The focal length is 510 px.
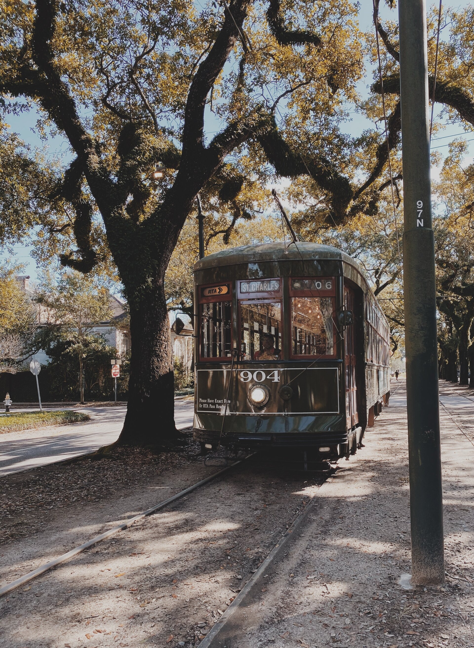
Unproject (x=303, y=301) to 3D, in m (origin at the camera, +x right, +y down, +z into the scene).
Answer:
(0.97, -0.32, 7.36)

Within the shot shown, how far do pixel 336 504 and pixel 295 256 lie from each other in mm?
3419

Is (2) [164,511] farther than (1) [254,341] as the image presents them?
No

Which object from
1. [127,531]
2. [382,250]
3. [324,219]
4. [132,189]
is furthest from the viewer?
[382,250]

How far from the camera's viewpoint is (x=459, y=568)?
4090mm

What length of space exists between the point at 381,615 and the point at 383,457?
6.40 m

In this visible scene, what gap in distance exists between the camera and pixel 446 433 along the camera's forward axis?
1237 cm

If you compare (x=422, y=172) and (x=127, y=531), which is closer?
(x=422, y=172)

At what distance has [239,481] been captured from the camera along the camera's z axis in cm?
775

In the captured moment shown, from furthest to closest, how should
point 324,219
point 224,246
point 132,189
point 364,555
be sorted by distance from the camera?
1. point 224,246
2. point 324,219
3. point 132,189
4. point 364,555

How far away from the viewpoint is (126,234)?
10594mm

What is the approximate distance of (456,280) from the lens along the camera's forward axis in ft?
98.4

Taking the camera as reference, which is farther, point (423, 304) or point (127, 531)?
point (127, 531)

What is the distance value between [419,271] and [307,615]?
256 cm

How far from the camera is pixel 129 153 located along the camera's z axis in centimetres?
1158

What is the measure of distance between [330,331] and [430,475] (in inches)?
148

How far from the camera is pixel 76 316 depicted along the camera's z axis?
29500mm

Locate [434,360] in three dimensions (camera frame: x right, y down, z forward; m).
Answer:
(1.43, 0.26, 3.67)

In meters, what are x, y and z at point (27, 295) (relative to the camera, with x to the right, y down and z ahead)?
(-15.42, -2.06, 37.19)

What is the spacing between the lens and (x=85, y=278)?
17.1 metres

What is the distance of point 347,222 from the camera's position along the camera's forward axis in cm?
1784

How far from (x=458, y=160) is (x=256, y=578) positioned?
54.4 ft

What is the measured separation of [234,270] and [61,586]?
4799 mm
